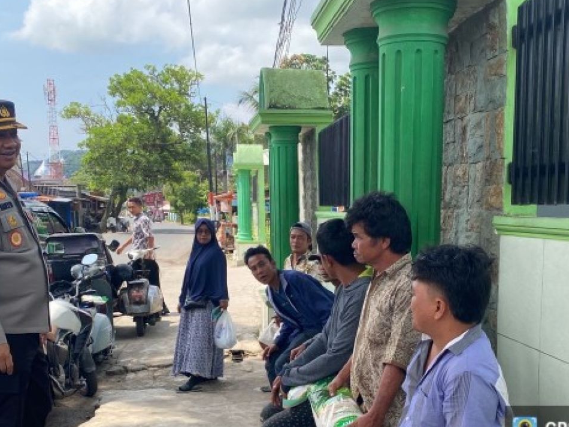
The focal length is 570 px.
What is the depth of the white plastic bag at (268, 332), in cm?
434.4
